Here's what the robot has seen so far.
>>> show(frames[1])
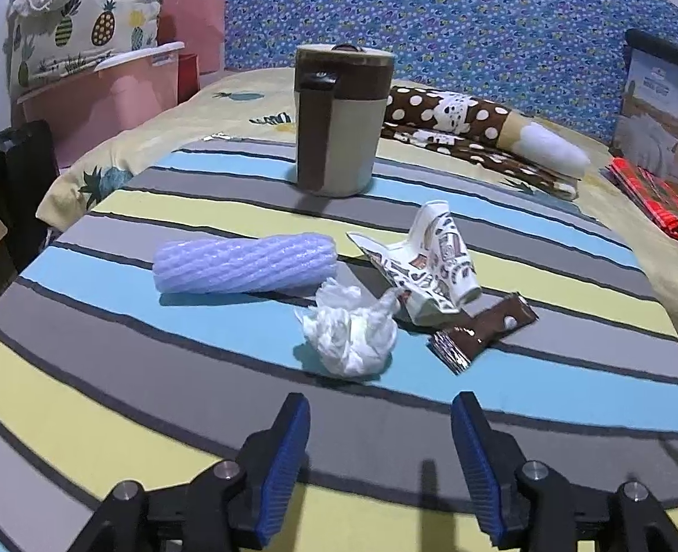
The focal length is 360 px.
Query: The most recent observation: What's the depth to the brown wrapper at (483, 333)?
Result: 0.192 m
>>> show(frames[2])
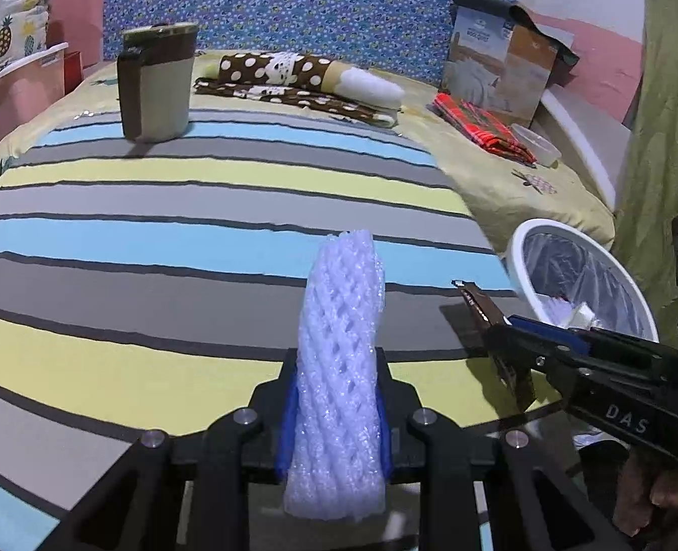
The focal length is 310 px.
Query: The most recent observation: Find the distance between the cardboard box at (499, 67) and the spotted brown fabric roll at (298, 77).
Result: 0.821 m
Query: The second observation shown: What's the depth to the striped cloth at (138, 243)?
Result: 0.182 m
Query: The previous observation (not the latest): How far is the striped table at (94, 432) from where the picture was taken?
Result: 0.136 m
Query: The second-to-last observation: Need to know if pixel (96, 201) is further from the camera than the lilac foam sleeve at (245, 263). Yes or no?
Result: yes
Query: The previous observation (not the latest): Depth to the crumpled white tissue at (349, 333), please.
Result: 0.164 m
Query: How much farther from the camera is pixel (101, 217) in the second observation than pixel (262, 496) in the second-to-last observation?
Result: 0.119 m
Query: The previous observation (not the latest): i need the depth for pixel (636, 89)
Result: 0.853 m
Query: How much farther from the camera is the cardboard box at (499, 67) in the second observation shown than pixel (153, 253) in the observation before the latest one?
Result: 0.624 m
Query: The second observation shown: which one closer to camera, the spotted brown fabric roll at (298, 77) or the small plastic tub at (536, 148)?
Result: the spotted brown fabric roll
